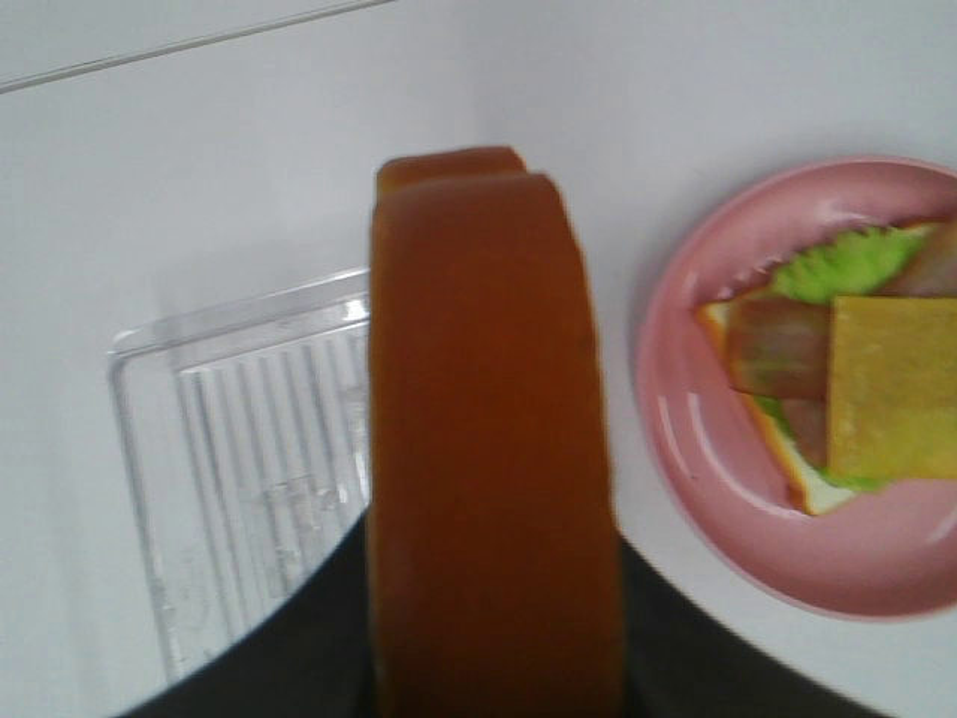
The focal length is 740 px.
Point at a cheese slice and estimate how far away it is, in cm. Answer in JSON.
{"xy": [891, 410], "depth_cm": 32.5}
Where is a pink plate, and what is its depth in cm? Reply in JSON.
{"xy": [878, 557], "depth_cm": 34.6}
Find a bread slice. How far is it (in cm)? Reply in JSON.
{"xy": [812, 494], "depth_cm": 33.2}
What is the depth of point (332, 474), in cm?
35.9
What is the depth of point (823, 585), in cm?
34.0
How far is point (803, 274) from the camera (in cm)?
33.6
